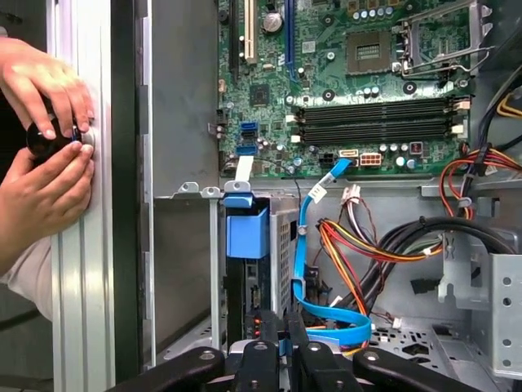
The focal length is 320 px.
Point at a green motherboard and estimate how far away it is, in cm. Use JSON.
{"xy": [308, 110], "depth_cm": 32.2}
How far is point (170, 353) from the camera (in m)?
0.226
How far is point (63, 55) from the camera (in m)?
0.439
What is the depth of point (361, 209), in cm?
32.3
